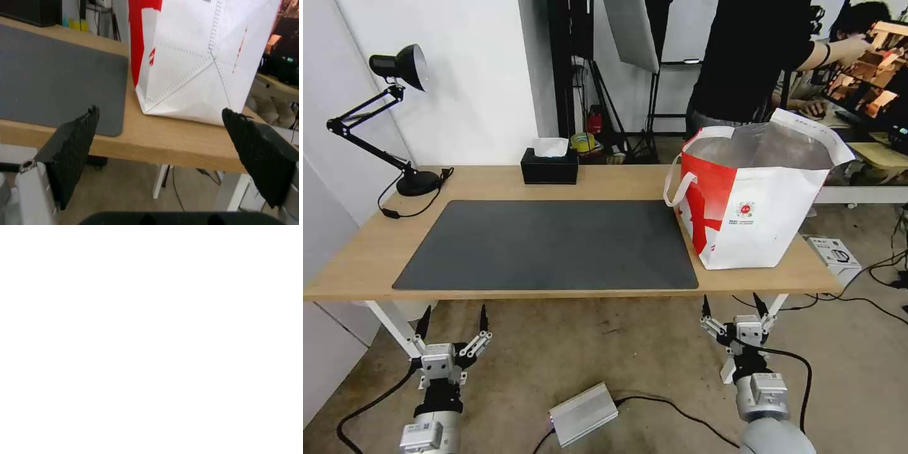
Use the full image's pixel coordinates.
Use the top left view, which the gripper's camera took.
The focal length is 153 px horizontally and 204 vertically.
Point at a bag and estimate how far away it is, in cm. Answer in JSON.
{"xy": [193, 62], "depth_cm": 24.5}
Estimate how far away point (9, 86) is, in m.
0.240
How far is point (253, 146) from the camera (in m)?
0.094
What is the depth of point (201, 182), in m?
1.305
